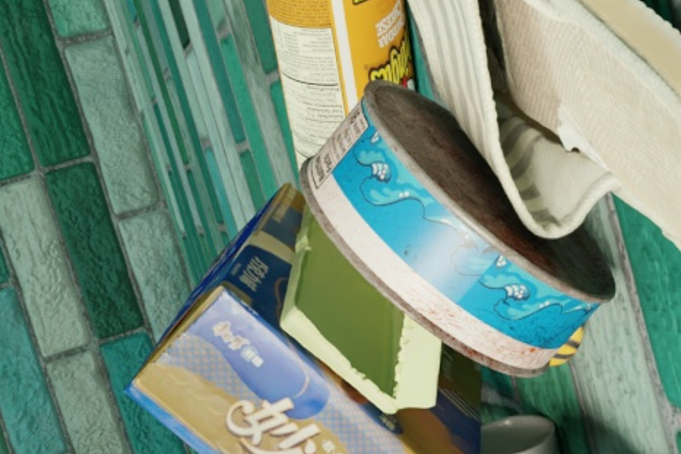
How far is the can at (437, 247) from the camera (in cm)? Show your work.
Endpoints: (333, 132), (570, 337)
Real span ≈ 12.7 cm
Span in the image = √((570 - 333)² + (337 - 132)²) = 313 px
Focal length ≈ 1340 px
Depth = focal length × real span / span in the image = 1340 × 12.7 / 313 = 54.4 cm
